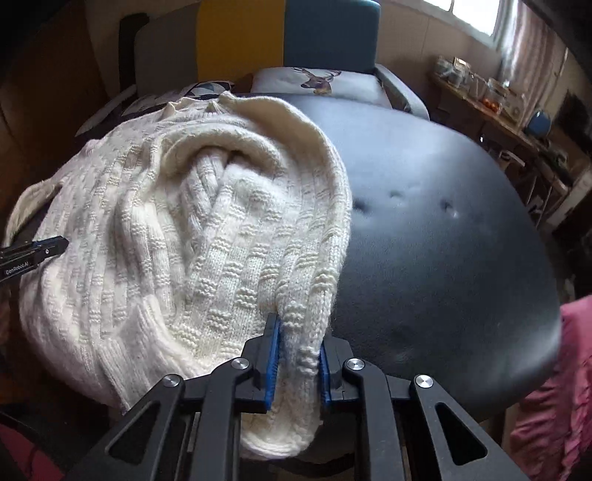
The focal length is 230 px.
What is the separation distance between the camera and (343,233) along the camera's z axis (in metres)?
0.132

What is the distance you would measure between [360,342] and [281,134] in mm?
197

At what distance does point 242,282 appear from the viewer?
0.137 meters

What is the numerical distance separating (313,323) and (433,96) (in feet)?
4.585

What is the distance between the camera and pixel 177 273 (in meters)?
0.148

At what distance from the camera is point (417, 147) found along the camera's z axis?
29.5cm

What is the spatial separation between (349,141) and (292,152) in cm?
13.8

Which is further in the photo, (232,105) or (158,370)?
(232,105)

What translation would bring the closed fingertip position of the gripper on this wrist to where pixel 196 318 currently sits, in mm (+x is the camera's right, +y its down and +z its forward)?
(-63, 0, 1)

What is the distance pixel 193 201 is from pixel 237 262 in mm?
71

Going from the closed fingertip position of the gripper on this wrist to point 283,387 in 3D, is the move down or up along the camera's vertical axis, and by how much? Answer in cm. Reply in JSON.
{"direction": "down", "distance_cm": 2.6}

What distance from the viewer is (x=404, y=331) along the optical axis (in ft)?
0.523

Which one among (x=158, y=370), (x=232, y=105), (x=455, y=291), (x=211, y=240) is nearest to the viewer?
(x=158, y=370)

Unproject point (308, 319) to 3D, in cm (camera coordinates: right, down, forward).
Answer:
(0.6, 2.7, 10.4)

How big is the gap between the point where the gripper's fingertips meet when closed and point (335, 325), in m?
0.046

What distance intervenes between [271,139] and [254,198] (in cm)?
7.7

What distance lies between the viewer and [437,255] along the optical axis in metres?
0.197

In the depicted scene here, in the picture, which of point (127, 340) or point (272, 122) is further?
point (272, 122)

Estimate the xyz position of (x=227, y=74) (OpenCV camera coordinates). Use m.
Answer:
(-0.285, -0.783, 0.693)

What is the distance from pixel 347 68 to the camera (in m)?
0.645

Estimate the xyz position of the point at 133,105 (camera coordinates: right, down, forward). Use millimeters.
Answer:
(-646, -616, 574)

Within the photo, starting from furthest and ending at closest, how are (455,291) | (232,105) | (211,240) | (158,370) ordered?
(232,105) > (455,291) > (211,240) > (158,370)

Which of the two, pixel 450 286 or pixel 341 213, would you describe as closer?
pixel 341 213

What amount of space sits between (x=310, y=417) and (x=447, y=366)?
0.133 meters

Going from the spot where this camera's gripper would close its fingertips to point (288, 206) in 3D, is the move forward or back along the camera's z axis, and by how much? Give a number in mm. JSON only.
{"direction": "forward", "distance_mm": 35}

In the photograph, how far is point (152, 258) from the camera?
149 millimetres

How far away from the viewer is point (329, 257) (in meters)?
0.122
